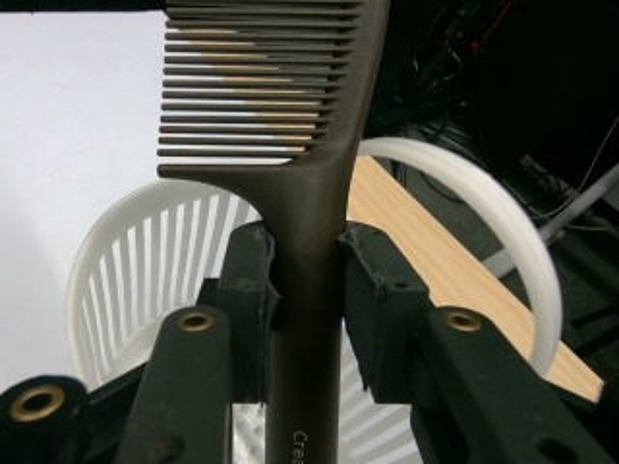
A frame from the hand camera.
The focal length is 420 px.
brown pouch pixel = can't see any brown pouch
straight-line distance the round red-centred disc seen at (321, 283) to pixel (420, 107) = not found
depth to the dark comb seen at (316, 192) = 0.08 meters
